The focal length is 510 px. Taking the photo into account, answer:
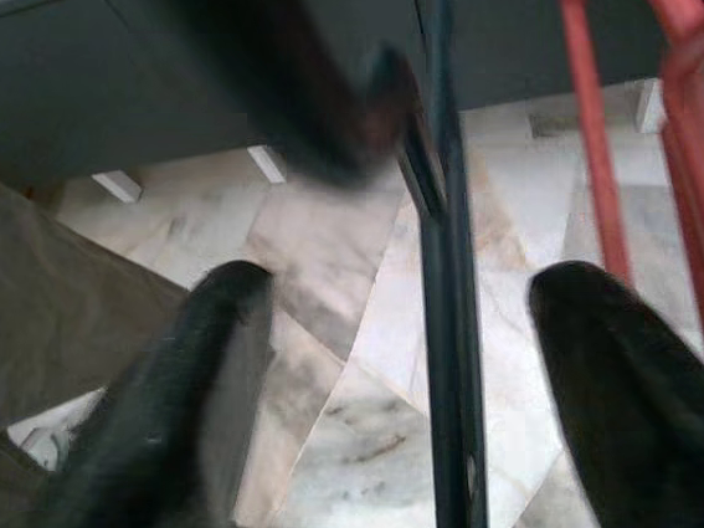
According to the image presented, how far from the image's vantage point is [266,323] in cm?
9.7

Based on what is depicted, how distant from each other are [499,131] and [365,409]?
0.607 meters

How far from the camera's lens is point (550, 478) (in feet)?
2.332

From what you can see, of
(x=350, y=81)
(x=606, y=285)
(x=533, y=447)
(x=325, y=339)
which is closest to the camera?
(x=350, y=81)

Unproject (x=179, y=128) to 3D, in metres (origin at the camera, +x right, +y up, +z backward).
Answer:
(-0.292, 0.230, -0.847)

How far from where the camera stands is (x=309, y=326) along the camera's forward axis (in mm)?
942

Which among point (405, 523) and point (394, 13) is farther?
point (405, 523)

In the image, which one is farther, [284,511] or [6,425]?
[284,511]

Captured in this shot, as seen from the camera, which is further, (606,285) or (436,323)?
(436,323)

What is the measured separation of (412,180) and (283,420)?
824 millimetres

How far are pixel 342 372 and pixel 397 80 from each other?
0.832 m

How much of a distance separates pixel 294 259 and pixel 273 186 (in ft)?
0.651

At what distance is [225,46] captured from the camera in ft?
0.174

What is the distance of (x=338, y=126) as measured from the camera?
0.062m

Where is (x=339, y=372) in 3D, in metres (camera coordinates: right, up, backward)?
(-0.021, -0.190, -0.884)

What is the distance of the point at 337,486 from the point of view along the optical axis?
0.801 meters

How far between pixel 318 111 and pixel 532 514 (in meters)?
0.786

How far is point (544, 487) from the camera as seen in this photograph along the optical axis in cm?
70.8

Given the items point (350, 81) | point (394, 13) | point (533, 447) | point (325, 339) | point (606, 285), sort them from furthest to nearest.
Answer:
point (325, 339), point (533, 447), point (394, 13), point (606, 285), point (350, 81)

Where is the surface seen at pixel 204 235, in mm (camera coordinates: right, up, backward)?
(-326, 64, -1114)

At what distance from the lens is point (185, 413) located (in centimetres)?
6.2

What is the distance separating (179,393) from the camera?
0.207 feet

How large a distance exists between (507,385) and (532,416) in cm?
5.8
